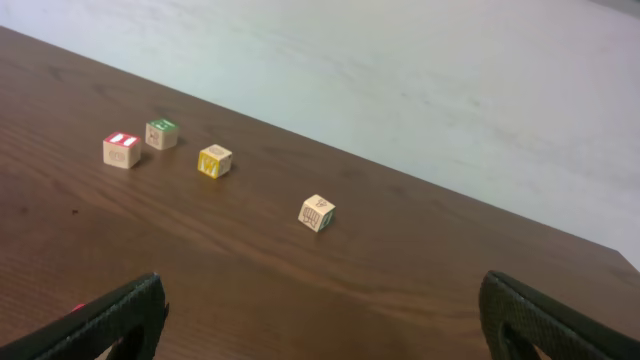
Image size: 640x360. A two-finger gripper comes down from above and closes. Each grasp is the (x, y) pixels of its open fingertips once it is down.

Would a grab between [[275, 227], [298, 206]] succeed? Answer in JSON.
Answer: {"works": false, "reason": "slips"}

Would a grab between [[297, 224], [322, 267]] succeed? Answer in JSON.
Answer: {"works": false, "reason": "misses"}

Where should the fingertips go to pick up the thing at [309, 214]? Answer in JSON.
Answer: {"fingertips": [[292, 208], [336, 230]]}

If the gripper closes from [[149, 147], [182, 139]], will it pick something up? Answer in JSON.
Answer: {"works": true}

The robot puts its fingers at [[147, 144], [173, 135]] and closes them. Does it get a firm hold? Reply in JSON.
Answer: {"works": true}

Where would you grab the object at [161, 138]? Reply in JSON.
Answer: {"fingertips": [[142, 128], [180, 151]]}

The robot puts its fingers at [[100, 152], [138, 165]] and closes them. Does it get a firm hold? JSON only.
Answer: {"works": true}

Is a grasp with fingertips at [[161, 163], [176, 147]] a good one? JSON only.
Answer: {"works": false, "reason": "misses"}

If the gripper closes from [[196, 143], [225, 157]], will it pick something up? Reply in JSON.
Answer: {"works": false, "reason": "misses"}

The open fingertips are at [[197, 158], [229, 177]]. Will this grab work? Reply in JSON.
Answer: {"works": true}

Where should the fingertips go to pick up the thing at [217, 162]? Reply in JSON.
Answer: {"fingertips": [[194, 159], [234, 174]]}

